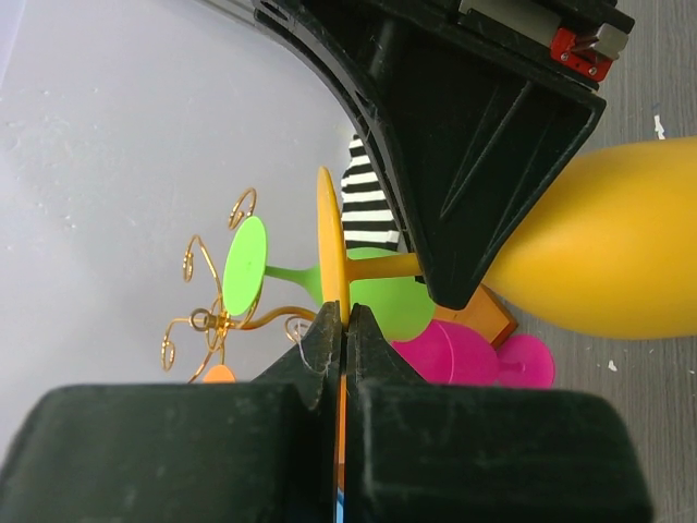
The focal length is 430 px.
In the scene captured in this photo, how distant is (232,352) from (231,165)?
0.335 m

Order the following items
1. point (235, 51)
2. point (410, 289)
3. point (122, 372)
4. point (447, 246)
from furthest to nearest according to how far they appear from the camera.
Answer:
point (235, 51) → point (122, 372) → point (410, 289) → point (447, 246)

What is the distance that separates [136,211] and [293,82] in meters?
0.401

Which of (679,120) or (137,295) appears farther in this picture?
(137,295)

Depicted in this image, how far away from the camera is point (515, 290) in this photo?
6.19 inches

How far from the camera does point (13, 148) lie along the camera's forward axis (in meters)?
0.593

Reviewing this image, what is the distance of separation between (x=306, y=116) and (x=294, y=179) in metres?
0.138

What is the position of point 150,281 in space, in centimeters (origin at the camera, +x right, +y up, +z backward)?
(-31.9, -3.0, -68.3)

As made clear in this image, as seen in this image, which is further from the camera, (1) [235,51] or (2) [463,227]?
(1) [235,51]

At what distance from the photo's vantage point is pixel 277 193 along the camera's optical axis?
0.819m

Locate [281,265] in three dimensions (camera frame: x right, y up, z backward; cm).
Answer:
(-12.8, -0.4, -81.4)

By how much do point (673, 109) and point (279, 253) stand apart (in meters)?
0.616

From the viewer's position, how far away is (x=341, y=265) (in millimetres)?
136

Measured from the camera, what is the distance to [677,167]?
128 mm

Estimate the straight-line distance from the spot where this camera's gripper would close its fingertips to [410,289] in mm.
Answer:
219

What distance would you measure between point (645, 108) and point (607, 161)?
1.239 ft

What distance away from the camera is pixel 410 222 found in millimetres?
135

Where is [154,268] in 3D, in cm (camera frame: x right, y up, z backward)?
(-31.5, -0.9, -68.7)

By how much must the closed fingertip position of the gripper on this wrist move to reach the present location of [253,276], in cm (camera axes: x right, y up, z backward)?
(-6.5, 0.8, -15.2)

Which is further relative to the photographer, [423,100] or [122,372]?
[122,372]

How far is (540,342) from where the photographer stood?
0.471m

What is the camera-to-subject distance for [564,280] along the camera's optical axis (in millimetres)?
142

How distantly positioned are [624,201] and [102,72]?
76.0cm

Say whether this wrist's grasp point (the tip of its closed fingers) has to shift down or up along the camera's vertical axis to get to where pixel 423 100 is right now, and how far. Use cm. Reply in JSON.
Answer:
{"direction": "up", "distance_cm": 6.3}

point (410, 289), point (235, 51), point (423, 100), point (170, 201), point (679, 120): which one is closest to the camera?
point (423, 100)

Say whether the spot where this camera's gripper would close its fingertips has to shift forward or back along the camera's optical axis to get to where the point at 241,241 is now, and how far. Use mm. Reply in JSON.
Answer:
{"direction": "forward", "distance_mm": 184}

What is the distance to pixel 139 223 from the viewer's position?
0.680 m
